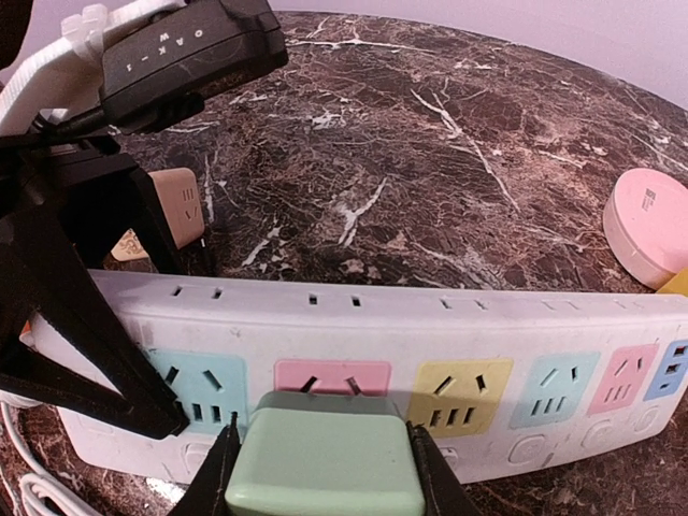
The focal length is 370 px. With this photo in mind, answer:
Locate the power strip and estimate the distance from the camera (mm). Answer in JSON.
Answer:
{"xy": [430, 323], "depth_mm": 98}

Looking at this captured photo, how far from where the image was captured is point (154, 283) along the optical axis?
106 millimetres

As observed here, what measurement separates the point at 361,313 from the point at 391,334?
0.033 ft

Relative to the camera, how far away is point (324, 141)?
1.035 feet

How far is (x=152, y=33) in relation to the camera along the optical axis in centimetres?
7.5

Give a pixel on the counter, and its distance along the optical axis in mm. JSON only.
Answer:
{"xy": [452, 161], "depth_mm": 284}

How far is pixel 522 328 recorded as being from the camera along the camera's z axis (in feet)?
0.32

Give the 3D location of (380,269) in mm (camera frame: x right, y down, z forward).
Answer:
(31, 7, 245)

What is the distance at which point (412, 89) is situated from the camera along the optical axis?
339mm

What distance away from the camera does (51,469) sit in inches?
7.68

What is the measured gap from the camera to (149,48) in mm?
76

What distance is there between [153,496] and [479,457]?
0.20m

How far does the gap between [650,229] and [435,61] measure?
0.28m

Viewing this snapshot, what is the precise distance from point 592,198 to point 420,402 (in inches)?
9.93

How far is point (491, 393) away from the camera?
0.10m

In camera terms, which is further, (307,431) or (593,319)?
(593,319)

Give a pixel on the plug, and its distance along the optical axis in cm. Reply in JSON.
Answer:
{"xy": [323, 469], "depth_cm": 6.7}

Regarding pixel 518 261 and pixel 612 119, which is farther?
pixel 612 119

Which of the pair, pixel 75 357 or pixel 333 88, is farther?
pixel 333 88

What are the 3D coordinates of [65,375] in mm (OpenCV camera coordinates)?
(-84, 37, 90)
